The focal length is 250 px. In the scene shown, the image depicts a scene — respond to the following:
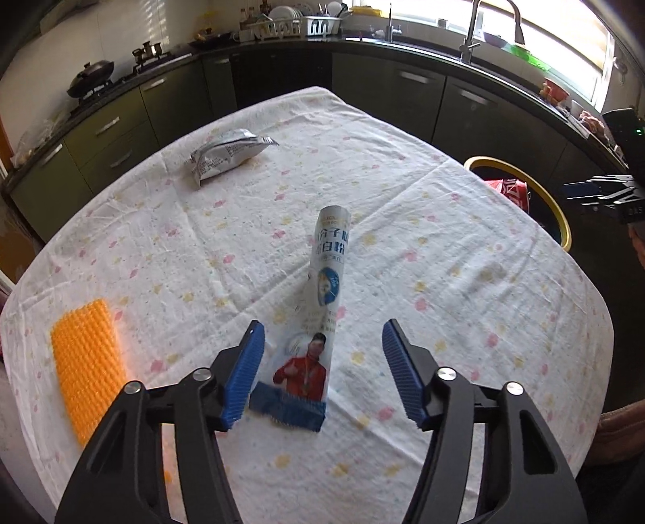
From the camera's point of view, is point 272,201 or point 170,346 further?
point 272,201

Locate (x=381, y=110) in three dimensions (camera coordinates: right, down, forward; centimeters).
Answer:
(21.0, -52.6, 70.5)

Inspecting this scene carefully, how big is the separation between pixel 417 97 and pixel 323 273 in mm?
762

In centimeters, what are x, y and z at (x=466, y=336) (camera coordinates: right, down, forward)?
(9.5, 4.6, 13.6)

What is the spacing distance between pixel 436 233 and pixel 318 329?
0.129 metres

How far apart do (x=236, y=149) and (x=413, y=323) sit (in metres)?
0.226

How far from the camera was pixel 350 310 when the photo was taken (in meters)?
0.149

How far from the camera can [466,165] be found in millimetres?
331

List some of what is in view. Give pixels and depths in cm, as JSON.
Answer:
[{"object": "tablecloth", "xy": [464, 282], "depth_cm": 15.8}]

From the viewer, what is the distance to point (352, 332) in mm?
141

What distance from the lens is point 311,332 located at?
0.117m

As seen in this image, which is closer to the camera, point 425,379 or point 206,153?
point 425,379

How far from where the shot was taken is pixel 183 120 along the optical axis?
1.078 m

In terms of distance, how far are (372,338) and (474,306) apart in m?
0.079

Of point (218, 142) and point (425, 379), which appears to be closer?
point (425, 379)

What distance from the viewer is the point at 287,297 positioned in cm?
15.3

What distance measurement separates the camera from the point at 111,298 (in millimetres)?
149

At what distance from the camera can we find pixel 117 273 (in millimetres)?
161
